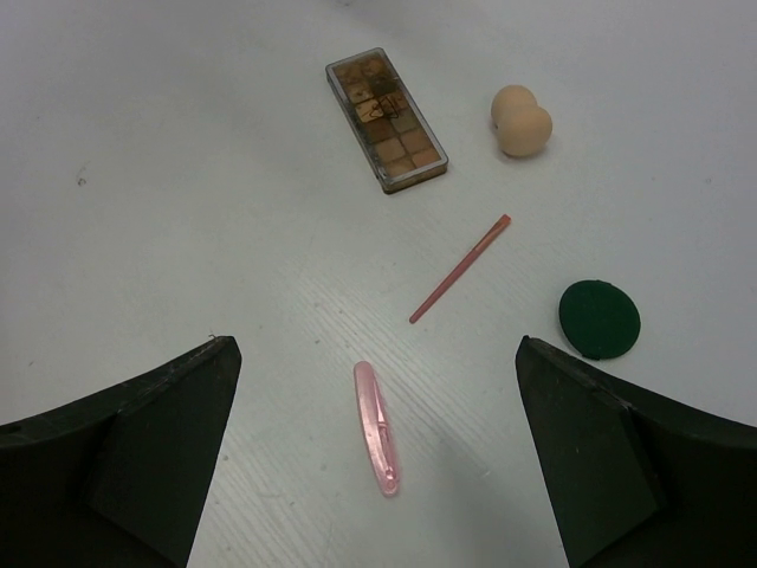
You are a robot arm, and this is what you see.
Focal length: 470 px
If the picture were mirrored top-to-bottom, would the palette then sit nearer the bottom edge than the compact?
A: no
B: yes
B: yes

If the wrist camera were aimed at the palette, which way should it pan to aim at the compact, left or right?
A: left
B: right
B: right

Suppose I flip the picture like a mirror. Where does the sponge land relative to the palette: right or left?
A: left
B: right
A: left

